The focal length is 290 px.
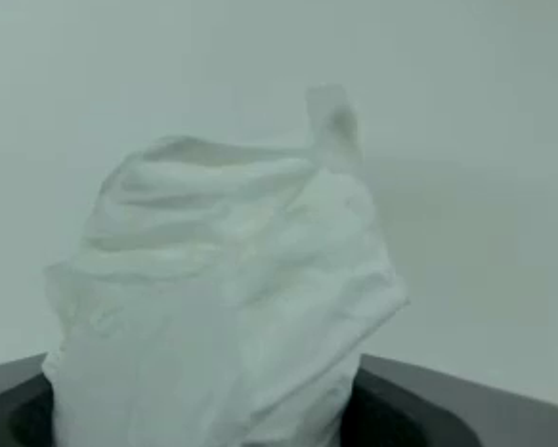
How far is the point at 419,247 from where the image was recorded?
1.449 ft

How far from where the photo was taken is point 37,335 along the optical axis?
43.5 centimetres

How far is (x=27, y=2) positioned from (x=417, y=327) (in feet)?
3.90

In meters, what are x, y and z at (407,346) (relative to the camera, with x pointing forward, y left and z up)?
(0.446, -0.210, -0.195)

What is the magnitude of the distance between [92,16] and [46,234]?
1.646ft

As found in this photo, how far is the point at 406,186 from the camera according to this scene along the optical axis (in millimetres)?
441

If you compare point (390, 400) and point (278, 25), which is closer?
point (390, 400)

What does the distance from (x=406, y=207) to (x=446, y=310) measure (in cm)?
17.6

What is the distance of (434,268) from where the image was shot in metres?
0.44

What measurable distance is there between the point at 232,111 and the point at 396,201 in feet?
0.97

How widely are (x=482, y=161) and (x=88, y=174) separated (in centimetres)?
68.2

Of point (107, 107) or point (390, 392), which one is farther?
point (107, 107)

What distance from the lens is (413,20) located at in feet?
1.41

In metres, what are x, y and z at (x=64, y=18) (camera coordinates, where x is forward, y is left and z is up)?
(0.469, 0.494, 0.499)

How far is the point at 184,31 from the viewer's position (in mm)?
454

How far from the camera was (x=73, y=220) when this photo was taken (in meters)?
0.45

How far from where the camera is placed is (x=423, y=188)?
1.440 feet

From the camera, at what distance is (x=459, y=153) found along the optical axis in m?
0.43

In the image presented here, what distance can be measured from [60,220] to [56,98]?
0.910 ft

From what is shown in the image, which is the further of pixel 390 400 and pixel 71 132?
pixel 71 132

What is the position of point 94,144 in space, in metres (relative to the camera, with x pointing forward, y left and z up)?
(0.463, 0.347, 0.151)
